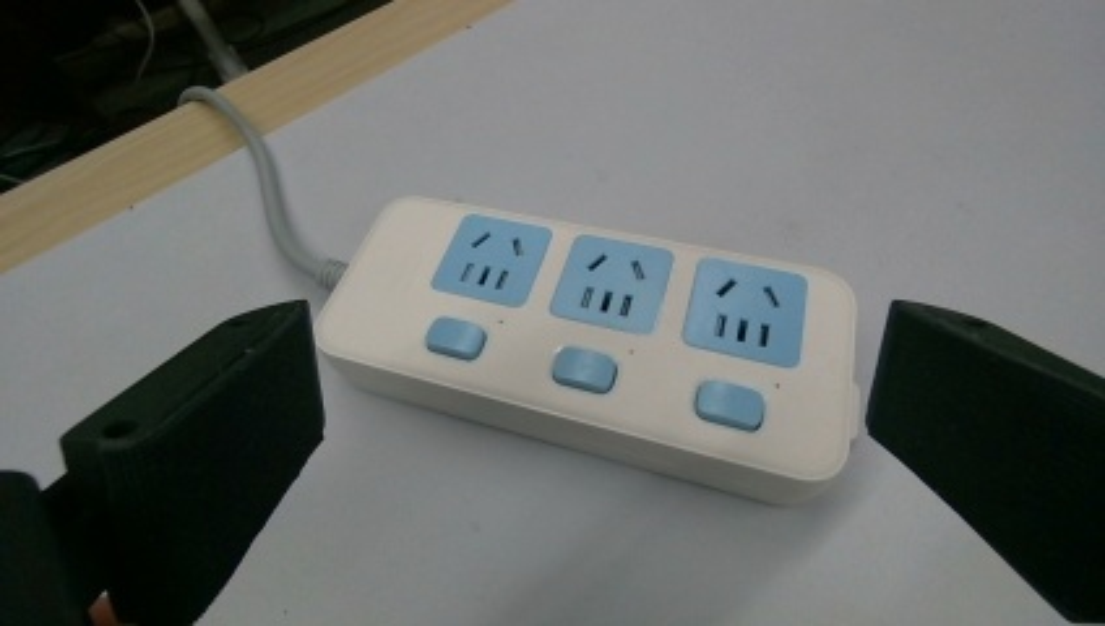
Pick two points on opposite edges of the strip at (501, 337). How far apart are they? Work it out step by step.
Physical size: about 7.3 cm
Endpoints: (477, 420), (536, 217)
Apparent size = sqrt((536 - 477)^2 + (420 - 217)^2) = 211 px
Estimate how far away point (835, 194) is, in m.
0.233
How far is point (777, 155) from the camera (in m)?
0.247
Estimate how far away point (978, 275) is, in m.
0.207
